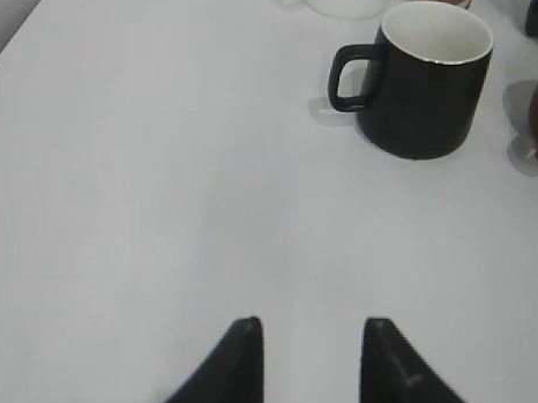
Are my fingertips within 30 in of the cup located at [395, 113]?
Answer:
yes
